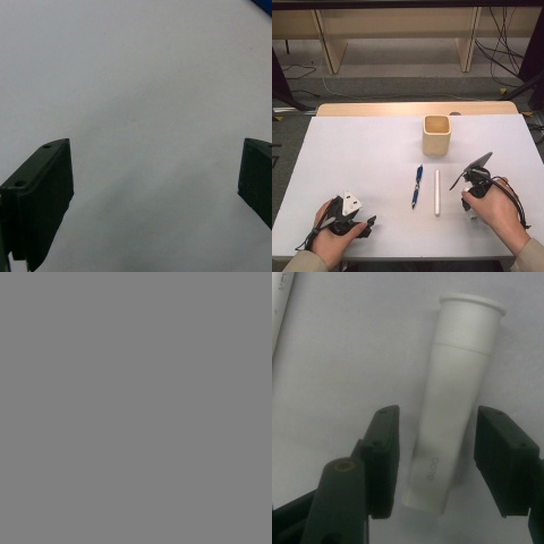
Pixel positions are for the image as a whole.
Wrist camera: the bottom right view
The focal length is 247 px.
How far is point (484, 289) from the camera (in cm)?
11.1
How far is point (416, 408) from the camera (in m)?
0.12
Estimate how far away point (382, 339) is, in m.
0.12
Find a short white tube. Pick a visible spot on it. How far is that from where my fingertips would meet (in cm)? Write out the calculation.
Where the fingertips would meet: at (435, 422), depth ≈ 11.2 cm
Short white tube: at (463, 357), depth ≈ 9.5 cm
Forward = object depth − fingertip depth = 9.5 − 11.2 = -1.7 cm
Right of the fingertips ≈ 0.9 cm
Down from the fingertips ≈ -2.6 cm
Straight-line distance = √(forward² + right² + down²) = √((-1.7)² + 0.9² + (-2.6)²) = 3.2 cm
